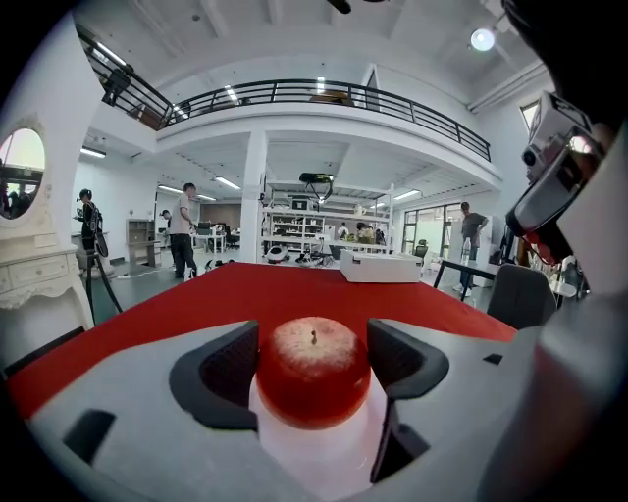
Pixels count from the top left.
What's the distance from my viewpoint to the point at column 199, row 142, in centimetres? It's about 189.6 centimetres away.
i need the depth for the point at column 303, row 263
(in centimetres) Roughly 212.8 centimetres.
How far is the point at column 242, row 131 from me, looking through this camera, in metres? Somewhere near 1.805 metres.
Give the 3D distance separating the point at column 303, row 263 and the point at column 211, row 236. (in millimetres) About 4546 millimetres, straight-line.
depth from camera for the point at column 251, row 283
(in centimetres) 35.4 centimetres from the camera.
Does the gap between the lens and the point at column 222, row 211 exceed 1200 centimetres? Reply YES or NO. NO.
